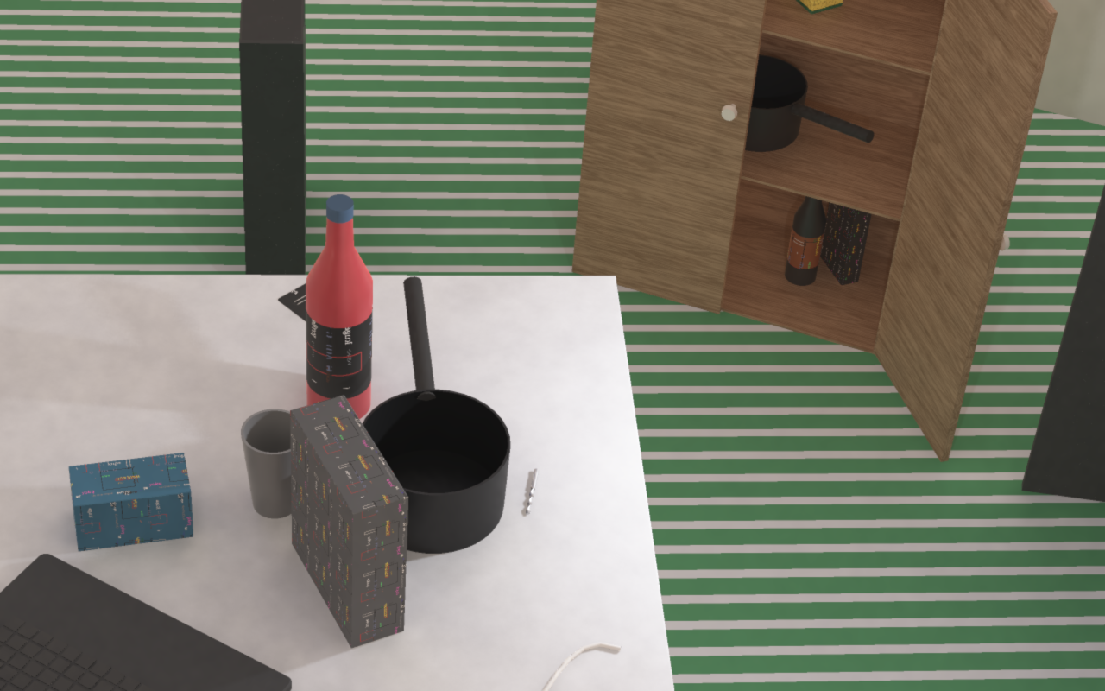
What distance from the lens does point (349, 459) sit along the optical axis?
96.17 inches

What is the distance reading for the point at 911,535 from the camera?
397.3 cm

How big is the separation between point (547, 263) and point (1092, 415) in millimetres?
1076

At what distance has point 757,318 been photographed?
4.359 meters

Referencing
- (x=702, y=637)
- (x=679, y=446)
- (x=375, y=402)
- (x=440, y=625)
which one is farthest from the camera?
(x=679, y=446)

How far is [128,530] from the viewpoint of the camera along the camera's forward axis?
259.6 cm

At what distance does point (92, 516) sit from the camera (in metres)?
2.568

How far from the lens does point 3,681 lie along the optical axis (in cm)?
244.2

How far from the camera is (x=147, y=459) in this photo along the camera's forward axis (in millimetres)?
2613

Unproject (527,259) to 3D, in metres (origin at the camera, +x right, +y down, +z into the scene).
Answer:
(-0.046, -0.162, 4.452)

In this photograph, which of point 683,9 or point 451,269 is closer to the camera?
point 683,9

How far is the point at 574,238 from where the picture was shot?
177.44 inches

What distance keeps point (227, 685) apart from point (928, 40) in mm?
1997

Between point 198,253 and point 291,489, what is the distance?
6.231 ft

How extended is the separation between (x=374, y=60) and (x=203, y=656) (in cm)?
258.6

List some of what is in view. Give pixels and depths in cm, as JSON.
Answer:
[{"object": "pot", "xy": [441, 451], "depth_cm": 274.9}]

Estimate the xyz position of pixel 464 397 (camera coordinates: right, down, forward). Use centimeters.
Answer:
(-10.0, 5.9, 268.9)

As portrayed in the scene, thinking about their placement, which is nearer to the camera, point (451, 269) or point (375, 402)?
point (375, 402)
